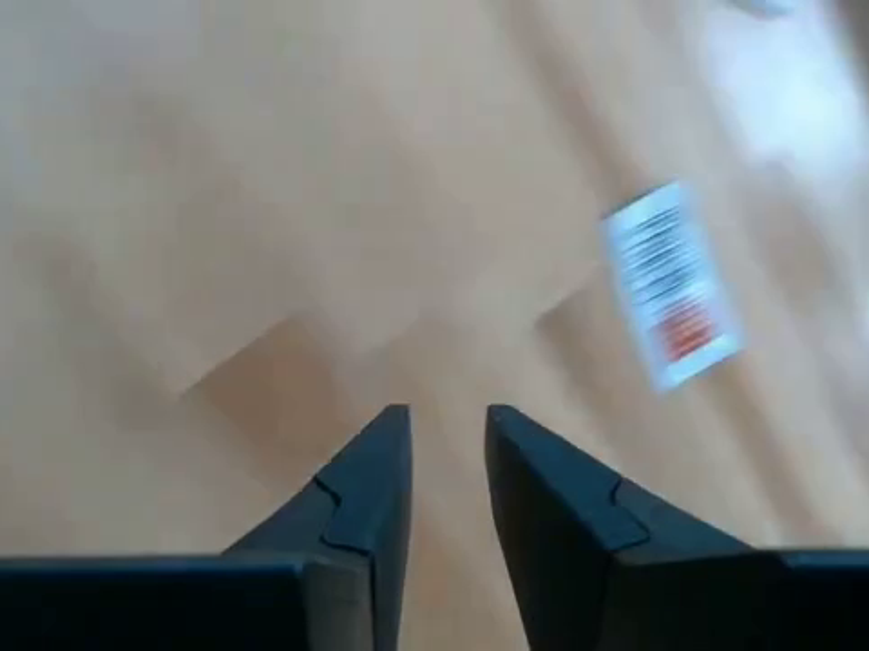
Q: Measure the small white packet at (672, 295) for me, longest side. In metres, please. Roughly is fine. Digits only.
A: 0.06
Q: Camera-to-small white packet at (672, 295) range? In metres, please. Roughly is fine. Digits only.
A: 0.20
